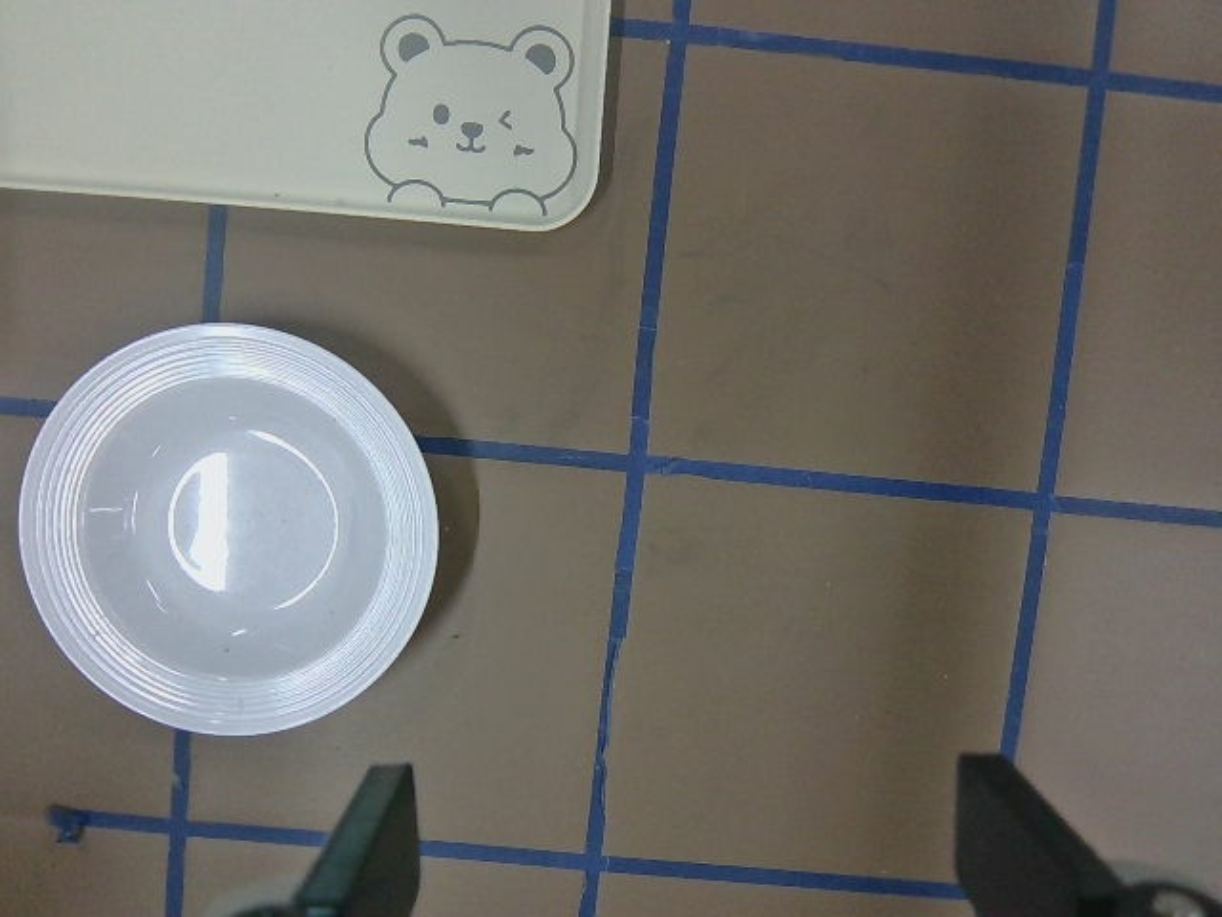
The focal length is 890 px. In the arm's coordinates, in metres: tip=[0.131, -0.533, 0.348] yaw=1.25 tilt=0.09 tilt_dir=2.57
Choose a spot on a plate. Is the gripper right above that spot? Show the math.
Plate: pixel (231, 526)
Going straight down, the gripper lands at: (624, 546)
Error right in the picture: about -0.222 m
Error up in the picture: about 0.018 m
Picture right, in the arm's axes = (cos(yaw), sin(yaw)) = (cos(1.25), sin(1.25)) = (0.315, 0.949)
Picture up, in the arm's axes = (-sin(yaw), cos(yaw)) = (-0.949, 0.315)
Move = error right * picture right + error up * picture up = -0.222 * (0.315, 0.949) + 0.018 * (-0.949, 0.315) = (-0.087, -0.205) m
Target = tip + move = (0.131, -0.533) + (-0.087, -0.205) = (0.044, -0.738) m
Distance to move = sqrt((-0.087)^2 + (-0.205)^2) = 0.223 m
Lined up (within 0.02 m)? 0.223 >= 0.02, so no
